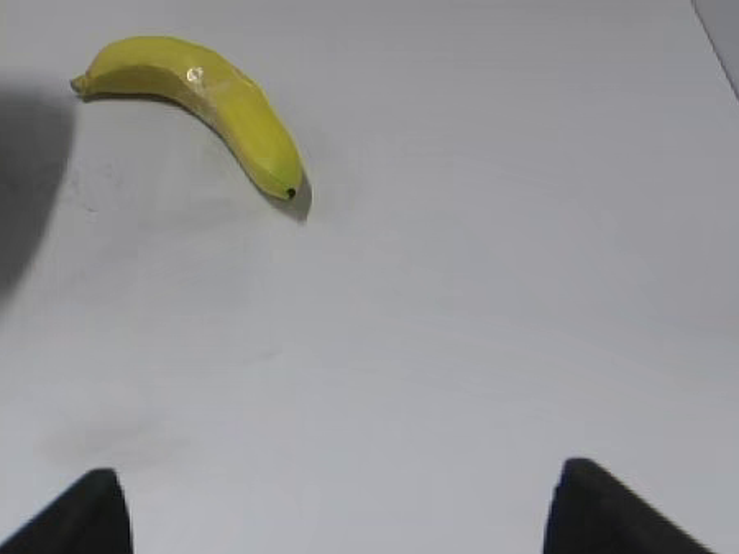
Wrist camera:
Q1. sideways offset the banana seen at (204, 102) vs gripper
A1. About 2.9 in to the left.

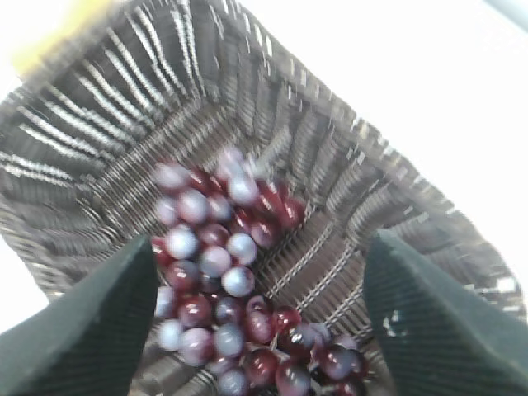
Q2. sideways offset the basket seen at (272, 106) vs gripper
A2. About 0.4 in to the right.

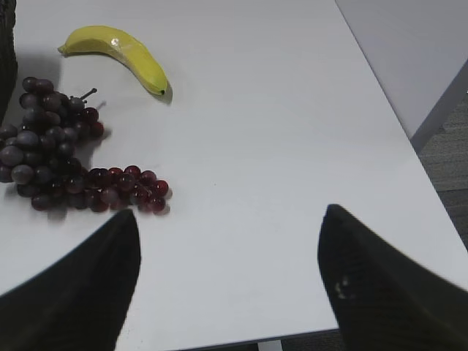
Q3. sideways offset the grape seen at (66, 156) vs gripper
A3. About 6.3 in to the left.

